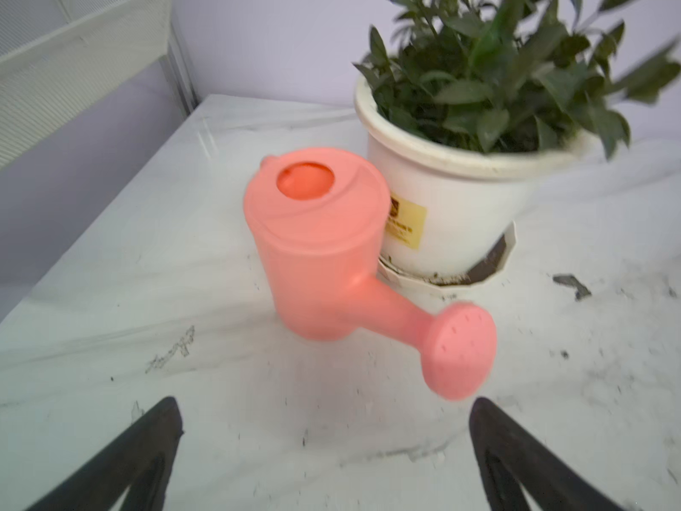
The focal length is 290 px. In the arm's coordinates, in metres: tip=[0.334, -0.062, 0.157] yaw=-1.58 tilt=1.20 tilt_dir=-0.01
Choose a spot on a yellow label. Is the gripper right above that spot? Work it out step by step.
Yellow label: pixel (405, 225)
Where the gripper would land: (329, 471)
Gap right in the picture: about 0.063 m
Gap up in the picture: about 0.146 m
Picture right, in the arm's axes = (cos(yaw), sin(yaw)) = (cos(-1.58), sin(-1.58)) = (-0.009, -1.000)
Picture up, in the arm's axes = (-sin(yaw), cos(yaw)) = (1.000, -0.009)
Move = gap right * picture right + gap up * picture up = 0.063 * (-0.009, -1.000) + 0.146 * (1.000, -0.009) = (0.145, -0.064) m
Target = tip + move = (0.334, -0.062) + (0.145, -0.064) = (0.479, -0.126) m
Distance to move = sqrt(0.145^2 + (-0.064)^2) = 0.158 m
Lined up (within 0.02 m)? 0.158 >= 0.02, so no
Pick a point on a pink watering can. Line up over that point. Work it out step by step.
Pink watering can: pixel (316, 248)
Where the gripper would land: (329, 471)
Gap right in the picture: about -0.007 m
Gap up in the picture: about 0.081 m
Picture right, in the arm's axes = (cos(yaw), sin(yaw)) = (cos(-1.58), sin(-1.58)) = (-0.009, -1.000)
Picture up, in the arm's axes = (-sin(yaw), cos(yaw)) = (1.000, -0.009)
Move = gap right * picture right + gap up * picture up = -0.007 * (-0.009, -1.000) + 0.081 * (1.000, -0.009) = (0.081, 0.006) m
Target = tip + move = (0.334, -0.062) + (0.081, 0.006) = (0.415, -0.056) m
Distance to move = sqrt(0.081^2 + 0.006^2) = 0.081 m
Already lined up (within 0.02 m)? 0.081 >= 0.02, so no
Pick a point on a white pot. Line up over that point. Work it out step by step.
White pot: pixel (456, 199)
Where the gripper would land: (329, 471)
Gap right in the picture: about 0.087 m
Gap up in the picture: about 0.128 m
Picture right, in the arm's axes = (cos(yaw), sin(yaw)) = (cos(-1.58), sin(-1.58)) = (-0.009, -1.000)
Picture up, in the arm's axes = (-sin(yaw), cos(yaw)) = (1.000, -0.009)
Move = gap right * picture right + gap up * picture up = 0.087 * (-0.009, -1.000) + 0.128 * (1.000, -0.009) = (0.127, -0.088) m
Target = tip + move = (0.334, -0.062) + (0.127, -0.088) = (0.461, -0.150) m
Distance to move = sqrt(0.127^2 + (-0.088)^2) = 0.155 m
Already lined up (within 0.02 m)? 0.155 >= 0.02, so no
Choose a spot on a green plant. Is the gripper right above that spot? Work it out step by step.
Green plant: pixel (496, 75)
Where the gripper would land: (329, 471)
Gap right in the picture: about 0.084 m
Gap up in the picture: about 0.130 m
Picture right, in the arm's axes = (cos(yaw), sin(yaw)) = (cos(-1.58), sin(-1.58)) = (-0.009, -1.000)
Picture up, in the arm's axes = (-sin(yaw), cos(yaw)) = (1.000, -0.009)
Move = gap right * picture right + gap up * picture up = 0.084 * (-0.009, -1.000) + 0.130 * (1.000, -0.009) = (0.129, -0.085) m
Target = tip + move = (0.334, -0.062) + (0.129, -0.085) = (0.463, -0.147) m
Distance to move = sqrt(0.129^2 + (-0.085)^2) = 0.154 m
Lined up (within 0.02 m)? 0.154 >= 0.02, so no
